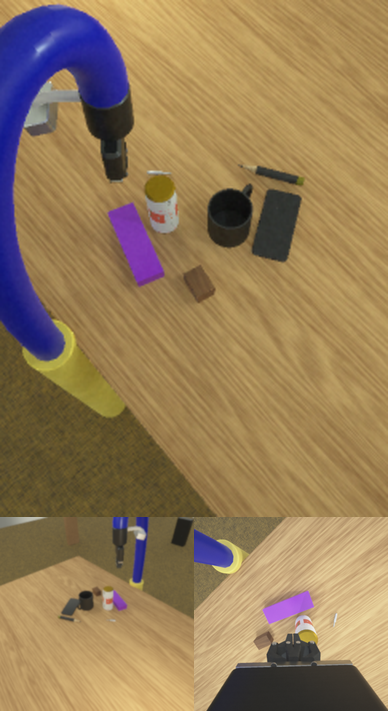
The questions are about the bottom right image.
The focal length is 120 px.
- Which object, the can located at (305, 629) or the block located at (288, 607), has more distance to the camera? Answer in JSON.
- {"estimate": "block"}
- How far away from the viewer does the plug located at (335, 619) sit? (Unit: cm) Roughly is fine. Answer in JSON.
- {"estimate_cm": 38}
- Give the depth of the spot at (351, 522) relative to the camera. (Unit: cm) Roughly is fine. Answer in JSON.
- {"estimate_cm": 32}
- Estimate depth: the spot at (301, 556). (Unit: cm) Roughly is fine. Answer in JSON.
- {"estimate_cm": 34}
- Checking: how far is the can located at (305, 629) from the block located at (288, 607)? (Unit: cm) Roughly is fine. Answer in JSON.
- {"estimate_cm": 12}
- camera to the spot at (293, 590) distance pls
(Unit: cm) Roughly is fine. Answer in JSON.
- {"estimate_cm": 37}
